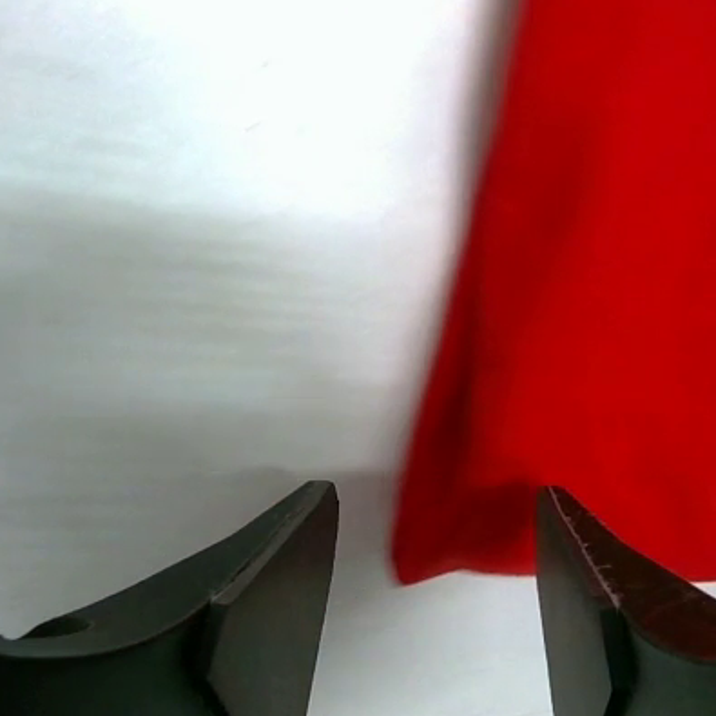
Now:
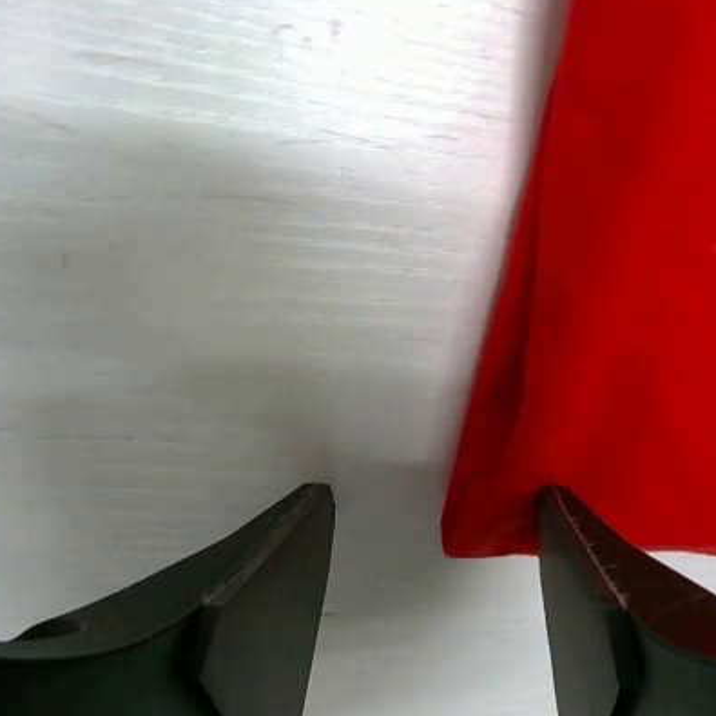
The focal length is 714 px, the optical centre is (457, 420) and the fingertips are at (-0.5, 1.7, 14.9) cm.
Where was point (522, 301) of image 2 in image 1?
[458, 349]
